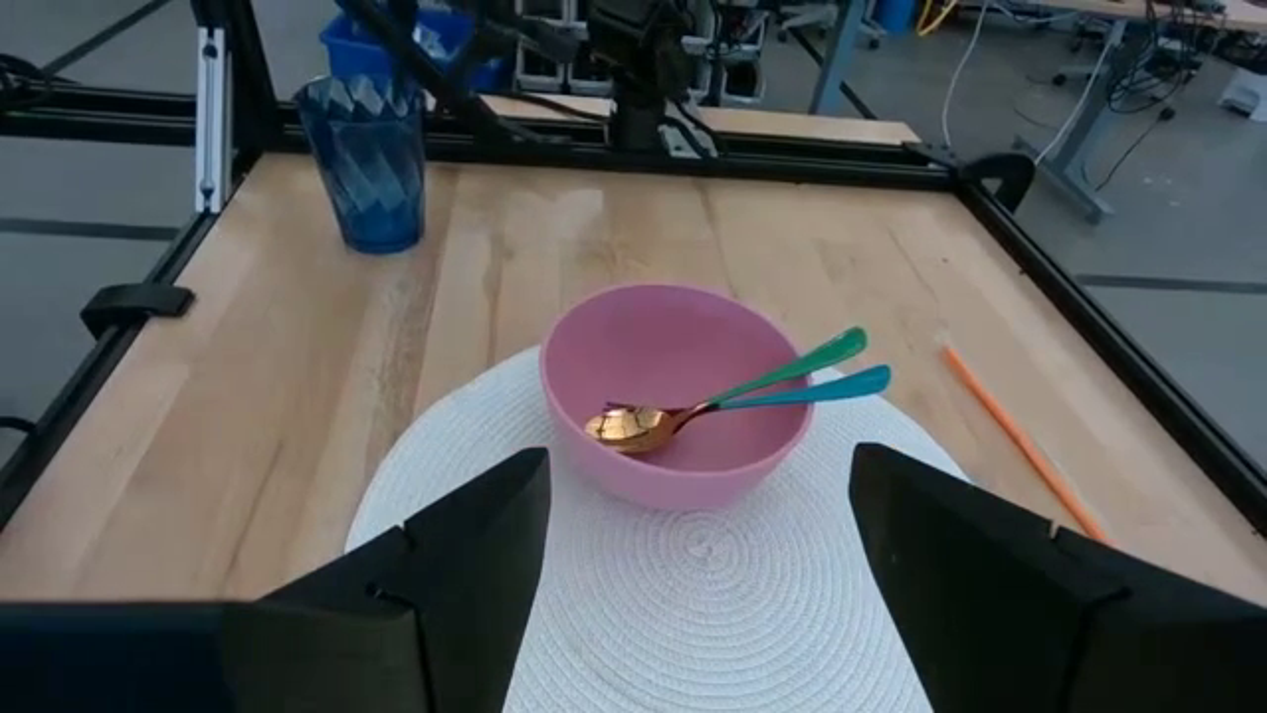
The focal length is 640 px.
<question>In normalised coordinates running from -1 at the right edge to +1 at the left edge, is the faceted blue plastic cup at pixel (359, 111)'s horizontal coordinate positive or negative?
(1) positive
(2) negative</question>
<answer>1</answer>
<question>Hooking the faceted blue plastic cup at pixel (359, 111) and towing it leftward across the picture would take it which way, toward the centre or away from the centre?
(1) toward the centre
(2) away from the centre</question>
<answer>2</answer>
